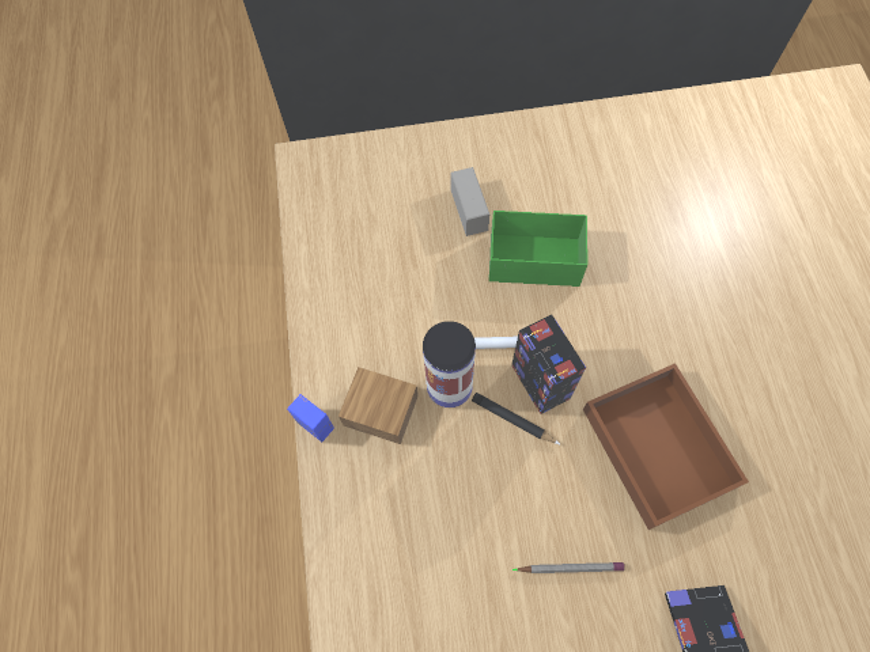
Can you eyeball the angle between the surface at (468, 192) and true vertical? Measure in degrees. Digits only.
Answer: 90
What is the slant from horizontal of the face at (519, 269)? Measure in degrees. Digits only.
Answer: 90
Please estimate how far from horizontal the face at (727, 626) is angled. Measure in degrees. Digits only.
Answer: 19
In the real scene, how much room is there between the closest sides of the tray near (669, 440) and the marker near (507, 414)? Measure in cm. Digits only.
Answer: 4.3
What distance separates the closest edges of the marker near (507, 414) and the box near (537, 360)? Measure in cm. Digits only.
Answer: 1.5
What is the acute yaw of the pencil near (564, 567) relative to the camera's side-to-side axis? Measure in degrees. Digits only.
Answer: 1
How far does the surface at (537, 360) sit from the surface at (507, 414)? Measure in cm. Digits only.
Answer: 10.2
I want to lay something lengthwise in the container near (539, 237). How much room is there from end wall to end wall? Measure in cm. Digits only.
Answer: 11.0
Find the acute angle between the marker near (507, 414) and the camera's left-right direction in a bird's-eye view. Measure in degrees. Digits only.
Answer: 31
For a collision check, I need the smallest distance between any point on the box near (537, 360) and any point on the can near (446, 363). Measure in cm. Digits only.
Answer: 5.1
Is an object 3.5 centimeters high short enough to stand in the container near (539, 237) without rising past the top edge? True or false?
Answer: true
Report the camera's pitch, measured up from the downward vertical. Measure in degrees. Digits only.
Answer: 24
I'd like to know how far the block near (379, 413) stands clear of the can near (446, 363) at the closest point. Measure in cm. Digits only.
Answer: 1.2
